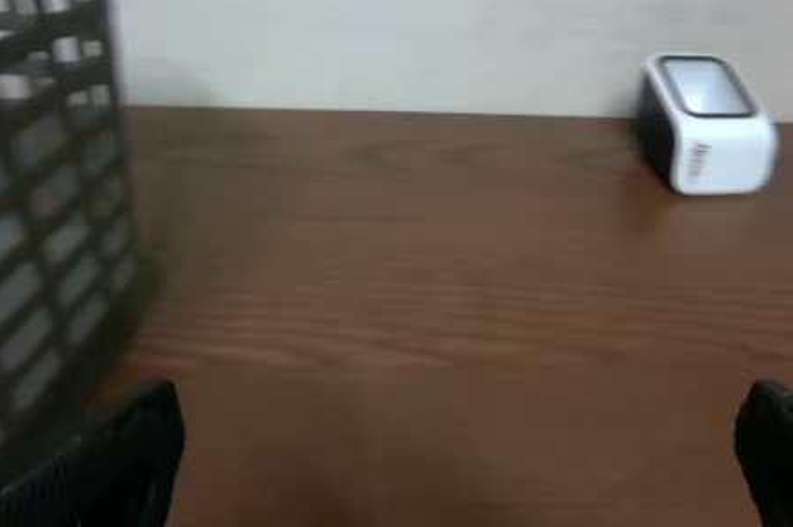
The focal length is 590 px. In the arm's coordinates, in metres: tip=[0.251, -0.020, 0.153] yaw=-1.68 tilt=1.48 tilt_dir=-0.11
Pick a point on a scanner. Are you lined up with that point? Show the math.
Scanner: at (705, 124)
Spot straight below the gripper: below the picture
Offset right in the picture ≈ 0.200 m
Offset up in the picture ≈ 0.361 m
Picture right, in the arm's axes = (cos(yaw), sin(yaw)) = (cos(-1.68), sin(-1.68)) = (-0.109, -0.994)
Picture up, in the arm's axes = (-sin(yaw), cos(yaw)) = (0.994, -0.109)
Move = offset right × picture right + offset up × picture up = 0.200 × (-0.109, -0.994) + 0.361 × (0.994, -0.109) = (0.337, -0.238) m
New position = tip + move = (0.251, -0.020) + (0.337, -0.238) = (0.588, -0.258) m
Length of the move = √(0.337² + (-0.238)²) = 0.413 m
Lined up (within 0.02 m)? 0.413 ≥ 0.02, so no
